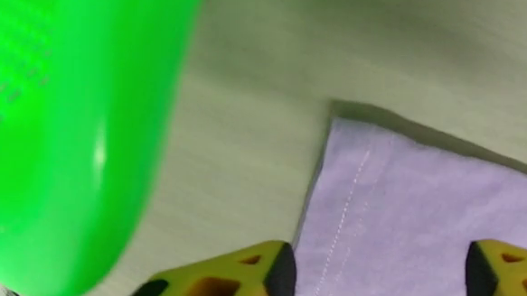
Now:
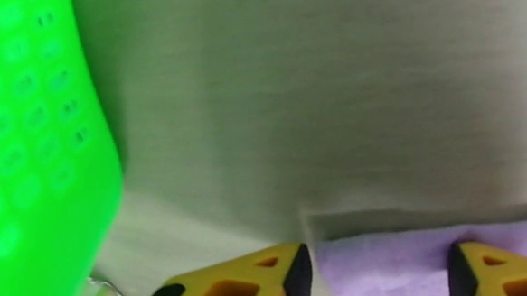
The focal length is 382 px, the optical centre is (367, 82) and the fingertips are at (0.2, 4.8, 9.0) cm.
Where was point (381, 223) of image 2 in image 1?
[382, 118]
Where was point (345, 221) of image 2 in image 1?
[356, 107]
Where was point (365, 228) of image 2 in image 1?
[370, 120]
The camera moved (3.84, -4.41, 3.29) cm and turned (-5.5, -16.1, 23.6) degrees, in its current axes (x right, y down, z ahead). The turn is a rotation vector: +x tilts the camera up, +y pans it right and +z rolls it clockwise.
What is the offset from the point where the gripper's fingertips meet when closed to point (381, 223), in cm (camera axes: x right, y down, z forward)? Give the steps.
Same point in image 1: (382, 118)
Lens distortion: small
Corrected for the turn = (382, 118) rotated by (5.5, 16.1, -23.6) degrees = (497, 51)
Disparity in y = 51 - 223 = -172 px
Pixels from centre = 51 - 82 = -31 px
Depth = (focal length × move down - pixels from centre × move ahead) / disparity = (382 × (-4.41) - (-31) × 3.29) / (-172) = (-1684.62 - (-101.99)) / (-172) = -1582.63 / (-172) = 9.2 cm
Right of the camera ≈ 0.4 cm
Down from the camera ≈ 3.6 cm
From the fingertips = (right, down, depth) - fingertips = (0.4, 3.6, 9.2) - (0.2, 4.8, 9.0) = (0.2, -1.2, 0.2) cm
Between the fingers? maybe
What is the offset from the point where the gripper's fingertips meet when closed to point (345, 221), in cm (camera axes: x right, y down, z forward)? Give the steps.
Same point in image 1: (356, 107)
Lens distortion: small
Corrected for the turn = (356, 107) rotated by (5.5, 16.1, -23.6) degrees = (466, 51)
Disparity in y = 51 - 221 = -170 px
Pixels from centre = 51 - 82 = -31 px
Depth = (focal length × move down - pixels from centre × move ahead) / disparity = (382 × (-4.41) - (-31) × 3.29) / (-170) = (-1684.62 - (-101.99)) / (-170) = -1582.63 / (-170) = 9.3 cm
Right of the camera ≈ -0.6 cm
Down from the camera ≈ 3.6 cm
From the fingertips = (right, down, depth) - fingertips = (-0.6, 3.6, 9.3) - (0.2, 4.8, 9.0) = (-0.8, -1.2, 0.3) cm
Between the fingers? maybe
